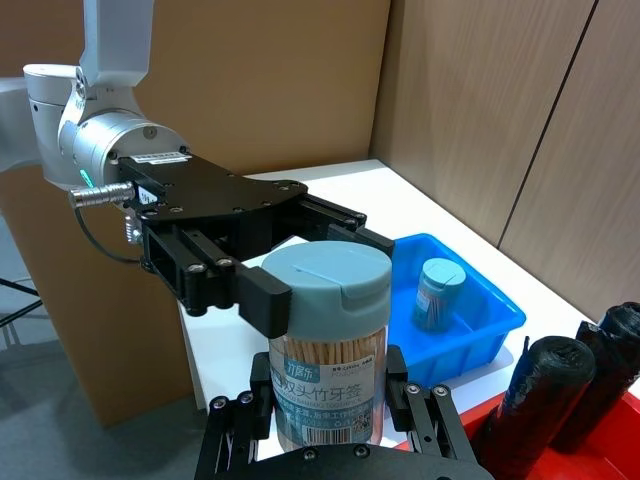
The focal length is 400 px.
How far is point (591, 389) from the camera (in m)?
0.324
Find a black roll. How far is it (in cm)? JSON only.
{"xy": [554, 370], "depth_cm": 25.0}
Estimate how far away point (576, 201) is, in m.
0.514
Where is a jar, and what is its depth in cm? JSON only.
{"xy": [327, 362], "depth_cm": 12.7}
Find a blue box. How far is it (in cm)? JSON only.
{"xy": [485, 315], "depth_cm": 46.0}
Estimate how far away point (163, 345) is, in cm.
92.1
